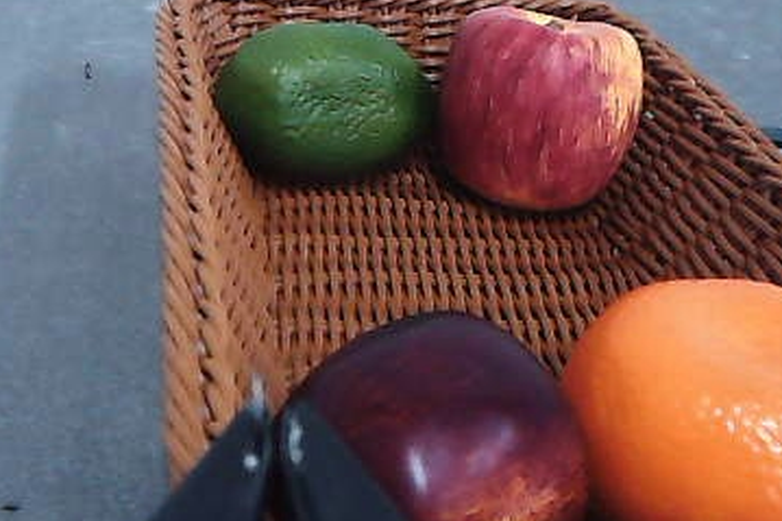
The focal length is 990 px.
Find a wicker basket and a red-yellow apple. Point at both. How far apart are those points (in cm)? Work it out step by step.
Wicker basket: pixel (279, 273), depth ≈ 33.0 cm
Red-yellow apple: pixel (541, 90), depth ≈ 33.1 cm
Offset in the image plane ≈ 10.7 cm
Depth offset = 33.1 − 33.0 = 0.1 cm
Distance = √(offset in the image plane² + depth offset²) = √(10.7² + 0.1²) = 10.7 cm
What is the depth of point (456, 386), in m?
0.202
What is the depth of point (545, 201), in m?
0.348
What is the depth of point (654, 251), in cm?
34.1
